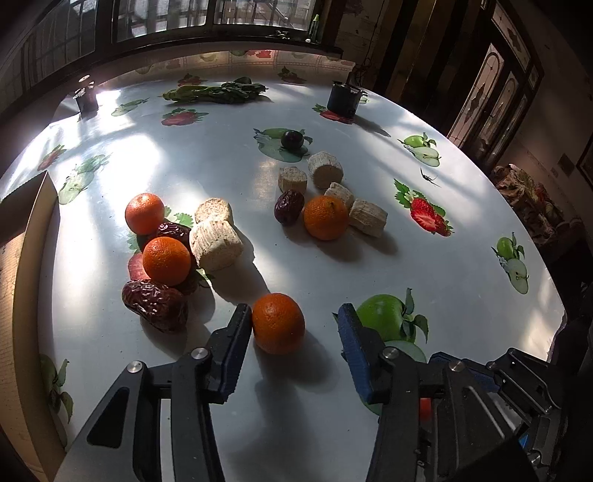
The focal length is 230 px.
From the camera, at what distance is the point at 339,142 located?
290 mm

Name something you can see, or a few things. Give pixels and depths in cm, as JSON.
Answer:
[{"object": "loose orange", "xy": [279, 323], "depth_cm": 10.4}]

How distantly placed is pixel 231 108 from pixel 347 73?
45.0cm

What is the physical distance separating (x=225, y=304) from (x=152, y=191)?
0.134m

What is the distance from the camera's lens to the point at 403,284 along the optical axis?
169 millimetres

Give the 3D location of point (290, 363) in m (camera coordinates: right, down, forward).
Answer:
(-0.003, 0.066, 0.121)

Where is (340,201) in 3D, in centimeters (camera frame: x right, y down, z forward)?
(3.4, -3.6, 16.9)

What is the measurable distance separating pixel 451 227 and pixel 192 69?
2.169ft

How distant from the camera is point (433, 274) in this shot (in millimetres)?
181

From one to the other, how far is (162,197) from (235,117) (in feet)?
0.624

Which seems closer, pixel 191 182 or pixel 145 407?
pixel 145 407

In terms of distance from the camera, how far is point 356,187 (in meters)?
0.231

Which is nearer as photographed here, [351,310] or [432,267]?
[351,310]

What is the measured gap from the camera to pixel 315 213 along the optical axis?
0.534ft

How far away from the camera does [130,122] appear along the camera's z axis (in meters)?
0.257

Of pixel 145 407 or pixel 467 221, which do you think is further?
pixel 467 221

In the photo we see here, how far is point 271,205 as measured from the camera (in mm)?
191

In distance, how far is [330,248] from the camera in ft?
0.578
